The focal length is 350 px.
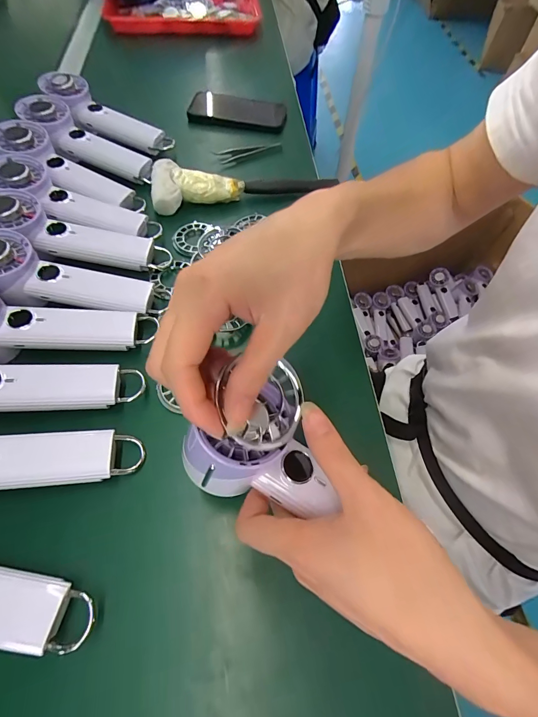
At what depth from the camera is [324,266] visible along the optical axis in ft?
0.625

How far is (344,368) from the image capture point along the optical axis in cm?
34.1

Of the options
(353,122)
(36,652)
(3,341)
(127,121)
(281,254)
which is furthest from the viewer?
(353,122)

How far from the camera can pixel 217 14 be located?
845 millimetres

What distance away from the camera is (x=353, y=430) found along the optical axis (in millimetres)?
320

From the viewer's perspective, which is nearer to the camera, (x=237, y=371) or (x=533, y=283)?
(x=237, y=371)

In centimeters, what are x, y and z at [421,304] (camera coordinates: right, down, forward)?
(55.8, -19.5, 124.6)

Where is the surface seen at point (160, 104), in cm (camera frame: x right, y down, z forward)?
(-26.9, -63.4, 88.7)

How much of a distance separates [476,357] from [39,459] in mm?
361

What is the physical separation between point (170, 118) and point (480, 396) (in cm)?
101.5

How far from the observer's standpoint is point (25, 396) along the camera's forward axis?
0.961 feet

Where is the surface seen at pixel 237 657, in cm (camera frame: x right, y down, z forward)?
(-2.2, 20.6, 23.4)

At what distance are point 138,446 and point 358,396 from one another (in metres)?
0.208

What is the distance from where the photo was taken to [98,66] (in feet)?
2.370

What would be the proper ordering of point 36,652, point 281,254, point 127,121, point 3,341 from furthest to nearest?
point 127,121 > point 3,341 > point 36,652 > point 281,254

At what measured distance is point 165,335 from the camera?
179 mm

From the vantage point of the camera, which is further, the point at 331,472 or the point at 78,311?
the point at 78,311

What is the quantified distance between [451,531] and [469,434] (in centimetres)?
13.6

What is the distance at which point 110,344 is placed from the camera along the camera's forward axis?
13.45 inches

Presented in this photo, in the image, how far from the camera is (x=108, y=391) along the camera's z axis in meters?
0.310

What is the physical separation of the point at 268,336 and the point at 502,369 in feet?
0.629

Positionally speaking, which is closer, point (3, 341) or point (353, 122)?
point (3, 341)

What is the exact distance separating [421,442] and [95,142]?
587mm
